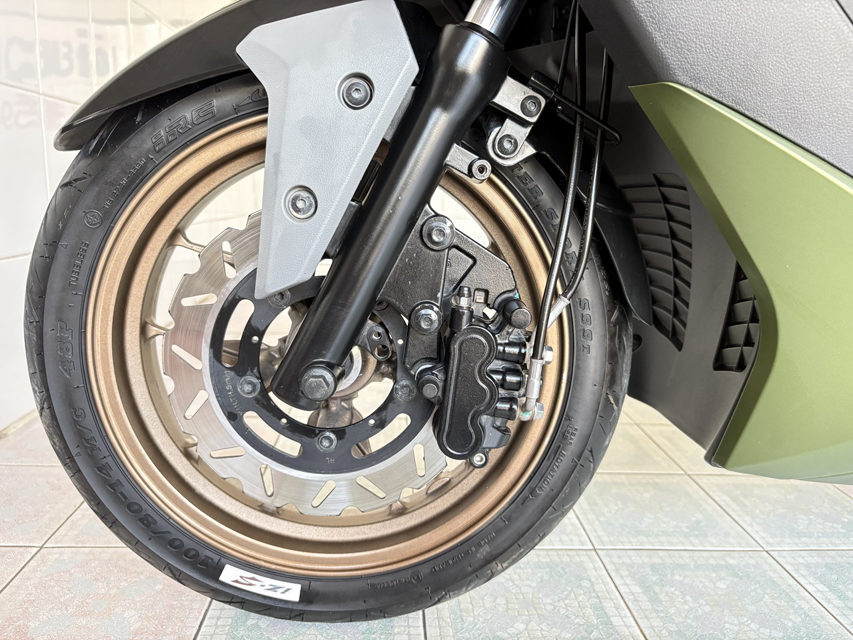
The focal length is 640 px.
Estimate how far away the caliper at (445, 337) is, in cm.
50.1
